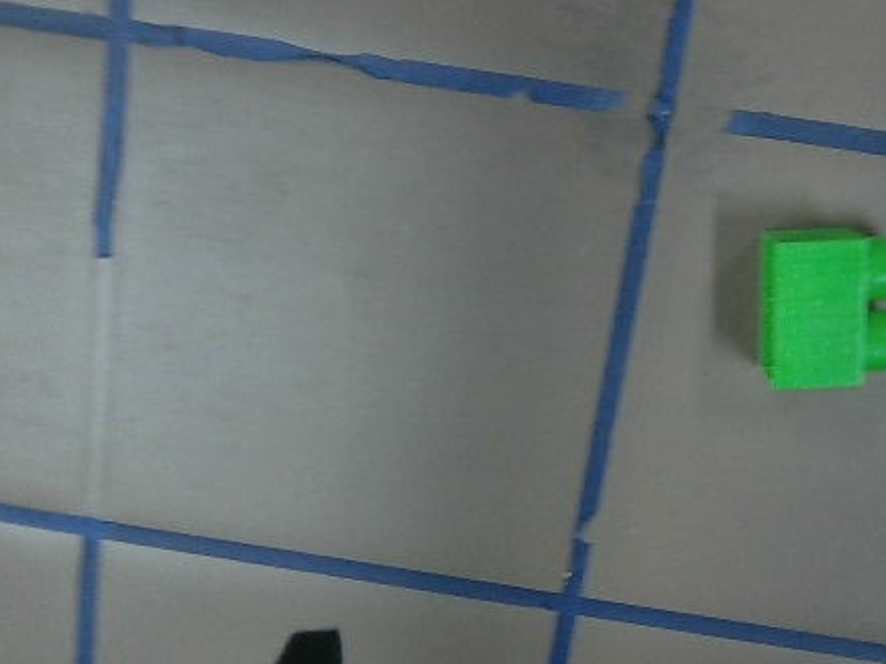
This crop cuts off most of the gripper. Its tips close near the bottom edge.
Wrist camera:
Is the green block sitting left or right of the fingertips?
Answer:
right
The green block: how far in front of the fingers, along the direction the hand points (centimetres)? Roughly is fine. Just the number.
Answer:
24
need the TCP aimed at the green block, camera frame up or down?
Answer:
up
